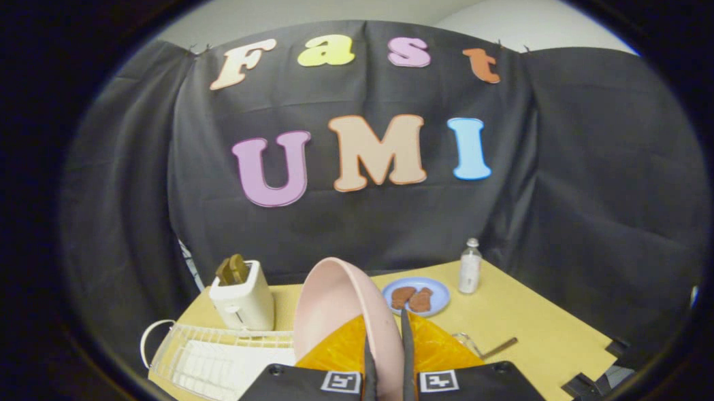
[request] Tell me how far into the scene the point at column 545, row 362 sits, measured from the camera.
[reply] 20.7cm
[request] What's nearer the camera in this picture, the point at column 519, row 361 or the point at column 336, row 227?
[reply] The point at column 519, row 361
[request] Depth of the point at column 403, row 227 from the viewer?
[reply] 87.8cm
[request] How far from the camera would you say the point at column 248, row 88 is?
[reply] 72.8cm
